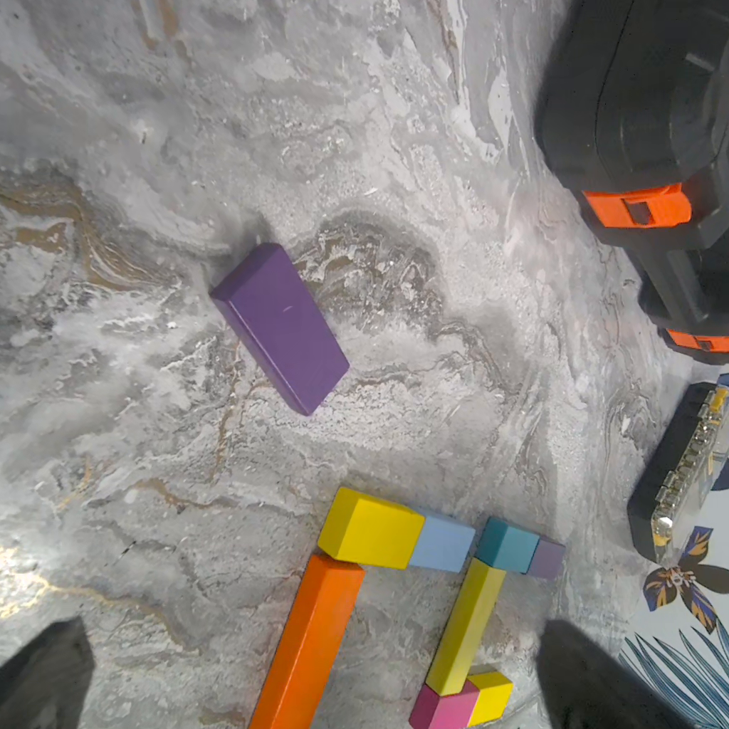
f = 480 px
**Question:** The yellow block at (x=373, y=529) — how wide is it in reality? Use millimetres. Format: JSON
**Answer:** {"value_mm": 31}

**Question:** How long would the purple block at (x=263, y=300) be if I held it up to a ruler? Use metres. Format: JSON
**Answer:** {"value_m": 0.060}

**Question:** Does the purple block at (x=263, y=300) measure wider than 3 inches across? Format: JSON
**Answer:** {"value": false}

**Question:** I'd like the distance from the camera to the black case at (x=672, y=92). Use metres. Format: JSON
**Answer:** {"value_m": 0.216}

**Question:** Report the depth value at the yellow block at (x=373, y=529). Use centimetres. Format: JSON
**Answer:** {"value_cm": 23.8}

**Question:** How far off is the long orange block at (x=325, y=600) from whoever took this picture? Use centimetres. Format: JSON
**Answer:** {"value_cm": 23.0}

